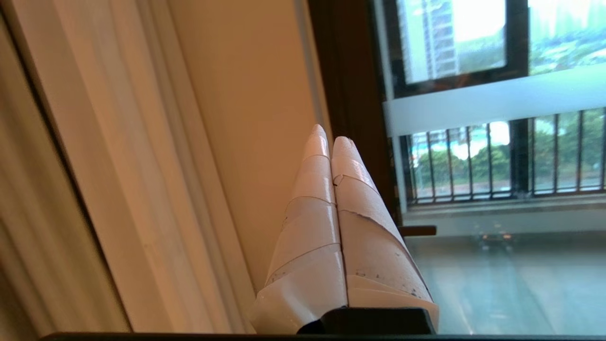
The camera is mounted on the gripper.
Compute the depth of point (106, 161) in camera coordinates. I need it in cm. 50.6 cm
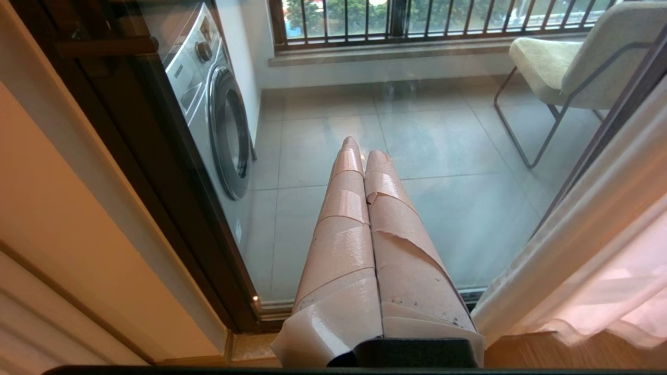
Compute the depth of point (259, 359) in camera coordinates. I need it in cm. 106.7 cm
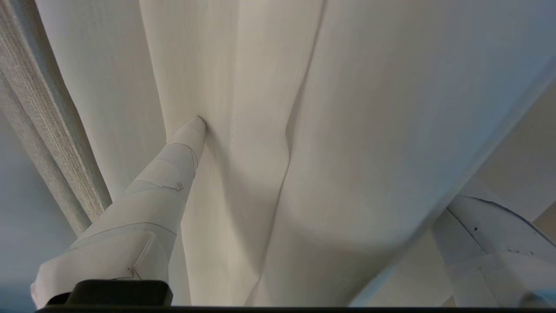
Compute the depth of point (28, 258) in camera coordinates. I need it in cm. 72.0 cm
